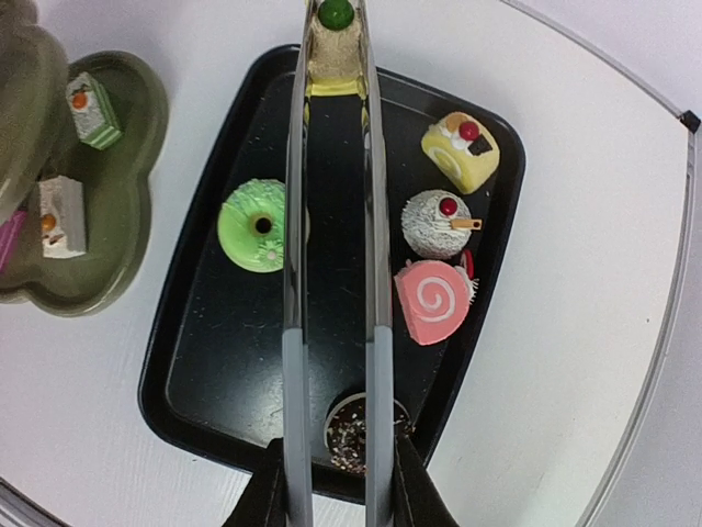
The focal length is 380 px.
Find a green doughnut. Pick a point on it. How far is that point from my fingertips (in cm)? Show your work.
Where the fingertips would meet: at (340, 456), depth ~ 9.3 cm
Green doughnut: at (252, 214), depth ~ 26.8 cm
Ahead = object depth - fingertip depth = 26.8 - 9.3 = 17.5 cm
Right of the fingertips ~ -6.5 cm
Down from the fingertips ~ -8.8 cm
Straight-line distance = sqrt(ahead**2 + right**2 + down**2) = sqrt(17.5**2 + (-6.5)**2 + (-8.8)**2) = 20.6 cm
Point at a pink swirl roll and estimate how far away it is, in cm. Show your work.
Position in the image: (432, 290)
Edge pixels: (424, 261), (446, 338)
Size in pixels = sqrt((446 - 424)**2 + (338 - 261)**2) = 80 px
Real size ~ 5.8 cm
Distance = focal length * real size / size in pixels = 380 * 5.8 / 80 = 27.6 cm
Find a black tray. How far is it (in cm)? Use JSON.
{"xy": [211, 400], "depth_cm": 28.5}
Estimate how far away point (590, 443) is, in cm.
30.5
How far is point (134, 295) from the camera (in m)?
0.285
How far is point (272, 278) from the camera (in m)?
0.292
